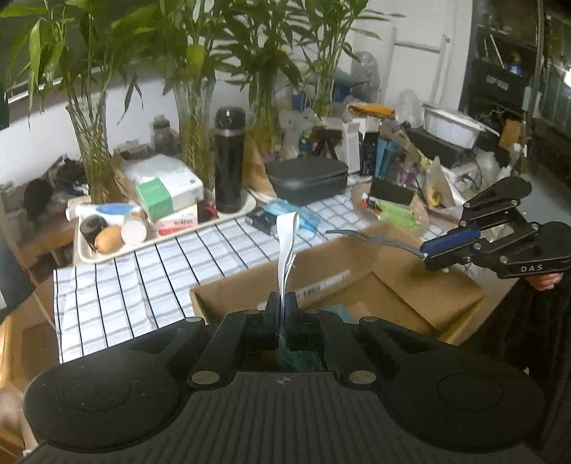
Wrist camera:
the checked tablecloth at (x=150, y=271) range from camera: 444 mm
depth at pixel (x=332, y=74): 762 mm
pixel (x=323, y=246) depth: 281 mm
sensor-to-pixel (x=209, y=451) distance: 37 mm
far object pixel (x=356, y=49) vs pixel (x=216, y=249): pixel (x=356, y=49)
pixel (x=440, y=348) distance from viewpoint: 64 mm
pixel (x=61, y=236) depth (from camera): 630 mm
